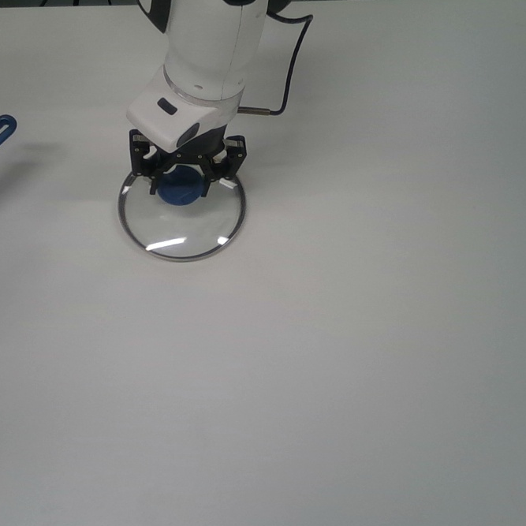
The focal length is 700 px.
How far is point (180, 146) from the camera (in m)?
0.786
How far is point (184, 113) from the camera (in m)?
0.708
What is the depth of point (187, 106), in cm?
70.9
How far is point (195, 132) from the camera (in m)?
0.730
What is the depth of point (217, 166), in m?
0.885
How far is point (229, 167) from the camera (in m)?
0.867
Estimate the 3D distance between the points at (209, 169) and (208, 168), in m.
0.005
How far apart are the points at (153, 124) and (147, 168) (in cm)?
16.1
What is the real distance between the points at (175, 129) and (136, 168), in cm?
15.8
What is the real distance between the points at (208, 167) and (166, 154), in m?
0.055
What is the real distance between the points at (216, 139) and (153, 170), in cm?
11.0
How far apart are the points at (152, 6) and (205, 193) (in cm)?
28.4
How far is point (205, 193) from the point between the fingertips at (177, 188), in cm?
3.7
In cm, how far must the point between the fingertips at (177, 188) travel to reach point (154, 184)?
4.4
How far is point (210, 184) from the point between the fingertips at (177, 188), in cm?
4.6
